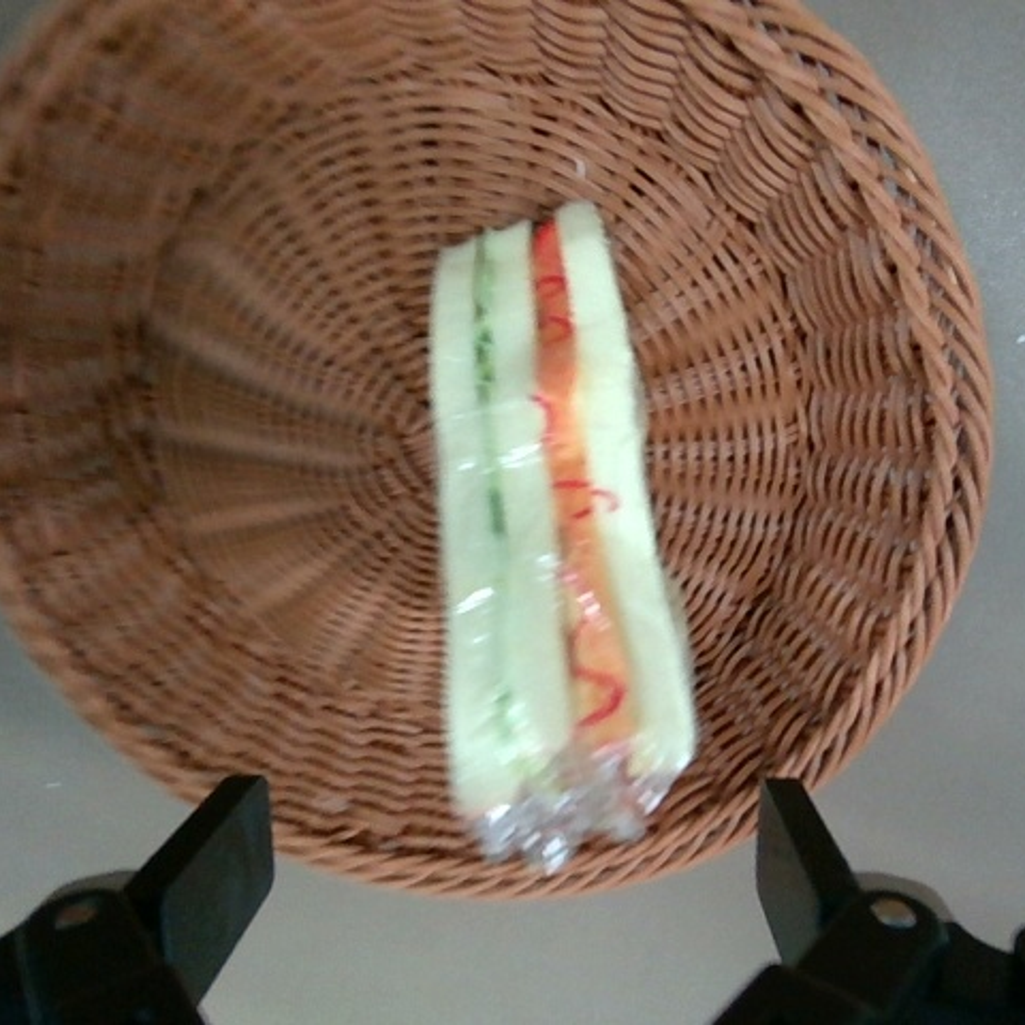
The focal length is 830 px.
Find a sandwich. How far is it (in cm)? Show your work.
Position in the image: (549, 519)
Opposite edges: (442, 546), (653, 531)
Size in pixels = √((653 - 442)² + (546 - 531)²) = 212 px
Actual size ≈ 4.8 cm
Depth = focal length × actual size / size in pixels = 830 × 4.8 / 212 = 18.8 cm
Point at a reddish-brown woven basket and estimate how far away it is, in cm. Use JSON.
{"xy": [152, 408], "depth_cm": 27.2}
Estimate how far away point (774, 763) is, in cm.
25.5
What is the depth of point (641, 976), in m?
0.364
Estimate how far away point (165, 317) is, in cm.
25.9
